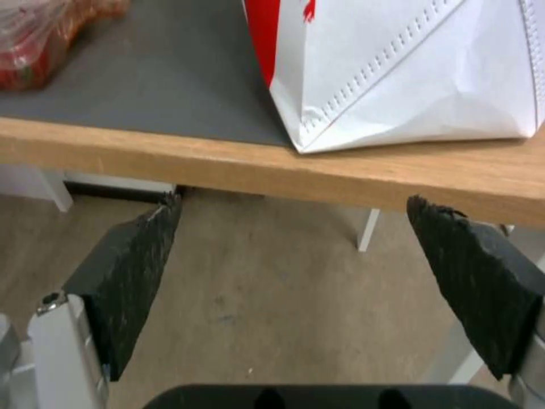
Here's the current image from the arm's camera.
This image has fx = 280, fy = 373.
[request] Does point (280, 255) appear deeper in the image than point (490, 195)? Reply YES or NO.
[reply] YES.
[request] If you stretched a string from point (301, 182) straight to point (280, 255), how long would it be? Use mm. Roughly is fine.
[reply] My estimate is 891 mm.
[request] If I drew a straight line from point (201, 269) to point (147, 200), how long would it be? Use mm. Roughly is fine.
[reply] Approximately 386 mm.
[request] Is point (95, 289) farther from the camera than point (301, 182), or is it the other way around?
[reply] The farther one is point (301, 182).
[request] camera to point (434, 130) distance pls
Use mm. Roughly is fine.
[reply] Close to 226 mm.
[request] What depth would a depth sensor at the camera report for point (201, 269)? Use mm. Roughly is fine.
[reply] I'd estimate 1048 mm.
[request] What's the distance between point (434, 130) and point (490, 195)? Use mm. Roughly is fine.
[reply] About 58 mm.
